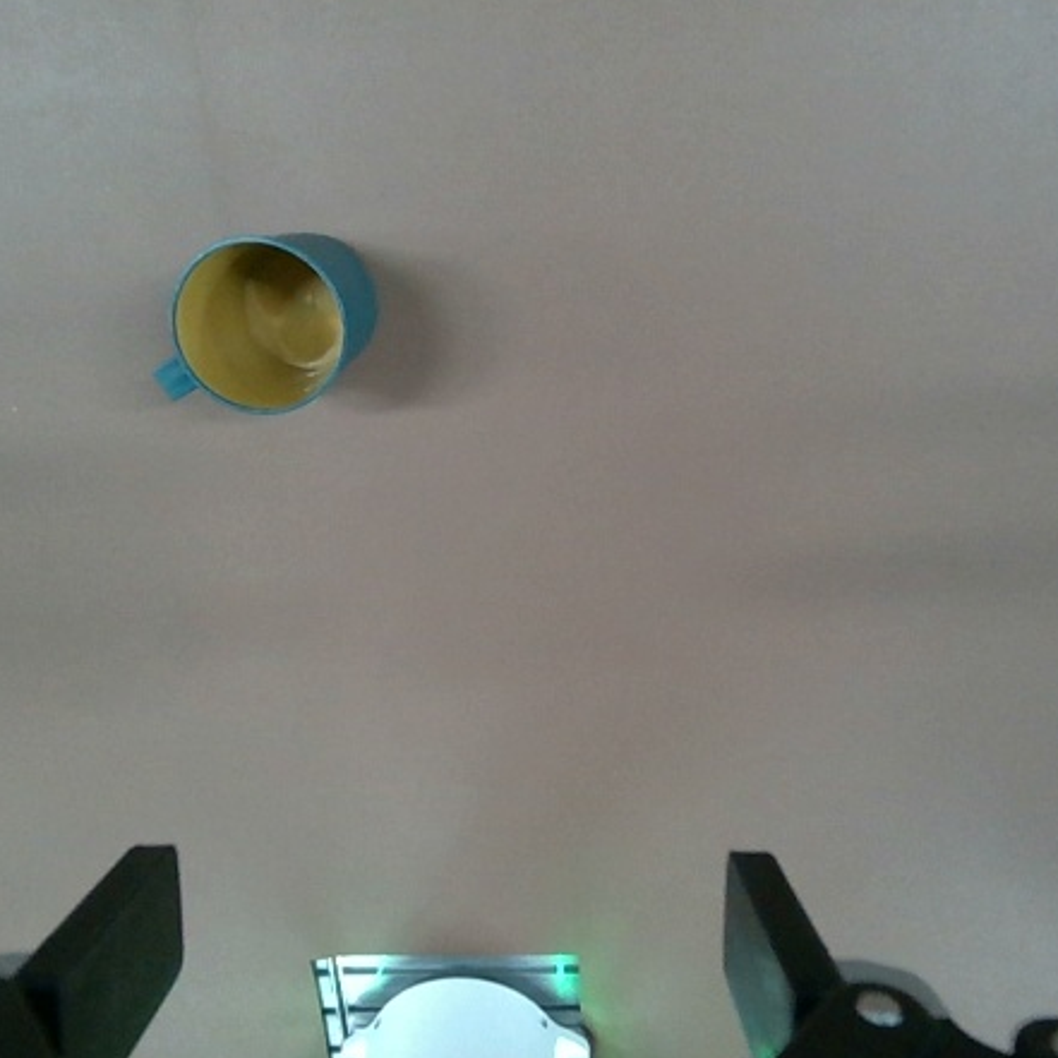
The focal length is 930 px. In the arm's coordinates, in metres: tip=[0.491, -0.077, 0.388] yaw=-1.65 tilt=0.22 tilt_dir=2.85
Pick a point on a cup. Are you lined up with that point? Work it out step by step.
Cup: pixel (274, 313)
Spot straight below the gripper: (530, 416)
Gap right in the picture ≈ -0.141 m
Gap up in the picture ≈ 0.060 m
Picture right, in the arm's axes = (cos(yaw), sin(yaw)) = (cos(-1.65), sin(-1.65)) = (-0.079, -0.997)
Picture up, in the arm's axes = (-sin(yaw), cos(yaw)) = (0.997, -0.079)
Move = gap right × picture right + gap up × picture up = -0.141 × (-0.079, -0.997) + 0.060 × (0.997, -0.079) = (0.071, 0.136) m
Target = tip + move = (0.491, -0.077) + (0.071, 0.136) = (0.562, 0.059) m
Length of the move = √(0.071² + 0.136²) = 0.153 m
Lined up (within 0.02 m)? 0.153 ≥ 0.02, so no
